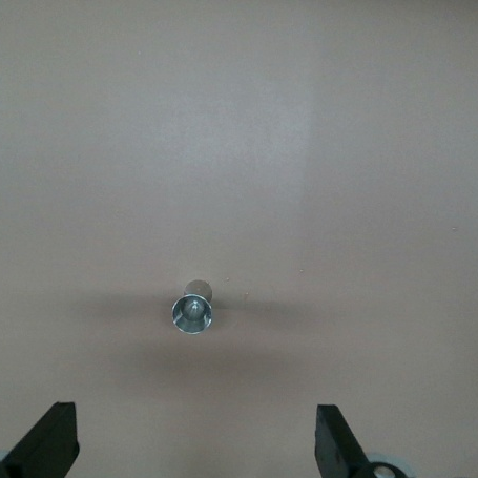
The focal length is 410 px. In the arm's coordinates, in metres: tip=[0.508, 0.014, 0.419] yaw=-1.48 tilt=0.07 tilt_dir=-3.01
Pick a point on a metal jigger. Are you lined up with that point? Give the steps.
Metal jigger: pixel (191, 312)
Where the gripper would land: (216, 252)
Error right in the image ≈ -0.030 m
Error up in the image ≈ -0.058 m
Image right, in the arm's axes = (cos(yaw), sin(yaw)) = (cos(-1.48), sin(-1.48)) = (0.091, -0.996)
Image up, in the arm's axes = (-sin(yaw), cos(yaw)) = (0.996, 0.091)
Move = error right × image right + error up × image up = -0.030 × (0.091, -0.996) + (-0.058) × (0.996, 0.091) = (-0.060, 0.025) m
New position = tip + move = (0.508, 0.014) + (-0.060, 0.025) = (0.448, 0.039) m
Distance to move = √((-0.060)² + 0.025²) = 0.065 m
Lined up (within 0.02 m)? 0.065 ≥ 0.02, so no
